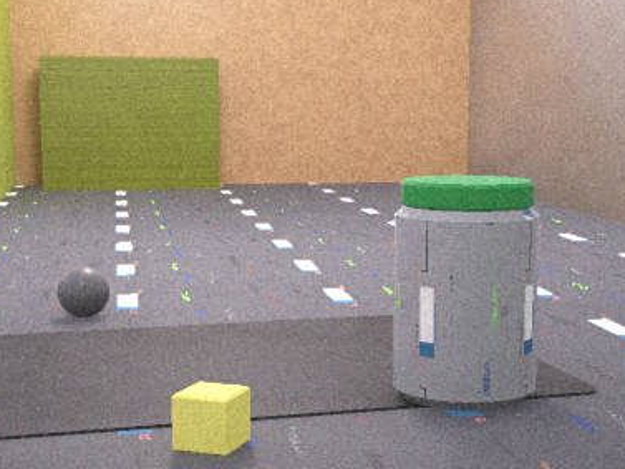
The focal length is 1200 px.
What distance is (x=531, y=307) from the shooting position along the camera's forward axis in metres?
0.668

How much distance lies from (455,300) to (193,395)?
6.07 inches

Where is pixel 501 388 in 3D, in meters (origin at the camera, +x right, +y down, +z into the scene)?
(0.104, 0.085, 0.659)

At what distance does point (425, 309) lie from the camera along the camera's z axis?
0.660 metres

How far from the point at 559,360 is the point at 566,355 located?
0.017 meters

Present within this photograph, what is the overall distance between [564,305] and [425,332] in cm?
36.8

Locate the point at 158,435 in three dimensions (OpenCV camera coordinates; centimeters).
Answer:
(-8.0, 10.4, 62.7)

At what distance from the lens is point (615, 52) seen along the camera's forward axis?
1.648m

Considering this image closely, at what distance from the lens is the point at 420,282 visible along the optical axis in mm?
661

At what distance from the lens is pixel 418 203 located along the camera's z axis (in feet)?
2.171

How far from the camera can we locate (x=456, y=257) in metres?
0.648

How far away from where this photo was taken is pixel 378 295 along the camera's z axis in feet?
3.440

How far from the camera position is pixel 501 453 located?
590mm
